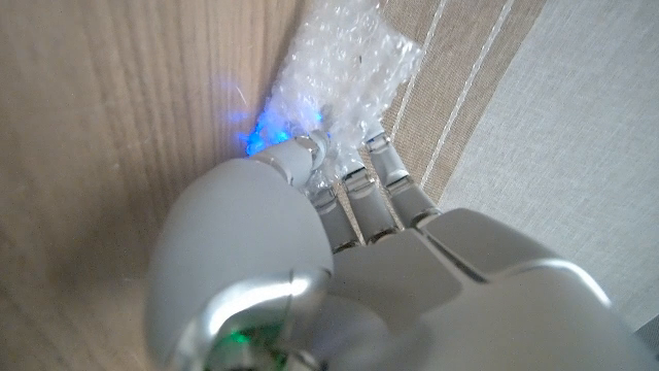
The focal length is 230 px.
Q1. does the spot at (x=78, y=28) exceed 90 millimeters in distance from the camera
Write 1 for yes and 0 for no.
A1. 0

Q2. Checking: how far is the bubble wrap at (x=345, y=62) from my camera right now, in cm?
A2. 13.3 centimeters, roughly.

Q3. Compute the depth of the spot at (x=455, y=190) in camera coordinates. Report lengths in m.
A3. Approximately 0.557 meters.

